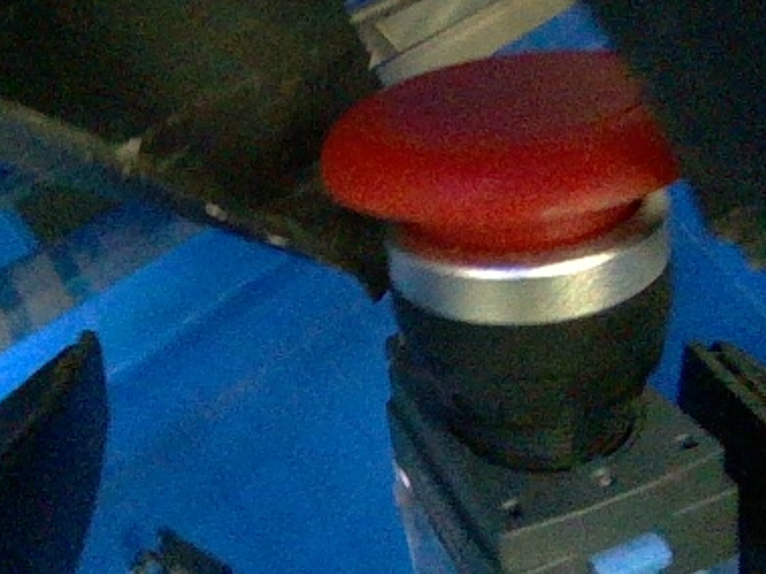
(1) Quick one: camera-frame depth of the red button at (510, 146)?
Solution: 0.064 m.
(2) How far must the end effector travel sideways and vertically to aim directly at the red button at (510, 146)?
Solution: 0.007 m right, 0.040 m up.
